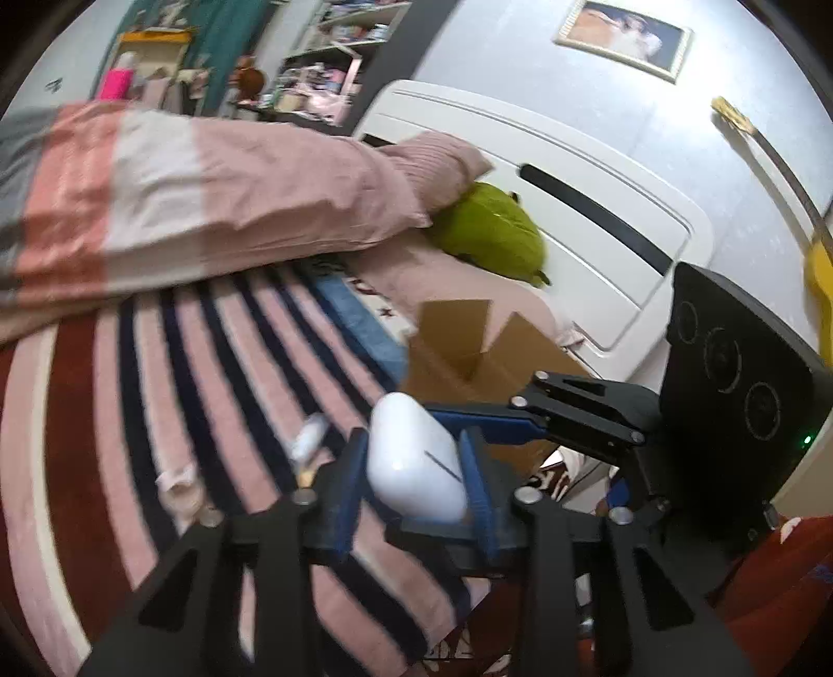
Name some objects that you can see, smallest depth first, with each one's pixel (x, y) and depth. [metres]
1. white plastic tube: [310, 439]; 0.311 m
2. brown cardboard box: [449, 363]; 0.377 m
3. pink striped pillow: [439, 167]; 0.620 m
4. white headboard: [615, 232]; 0.691 m
5. green plush pillow: [487, 228]; 0.725 m

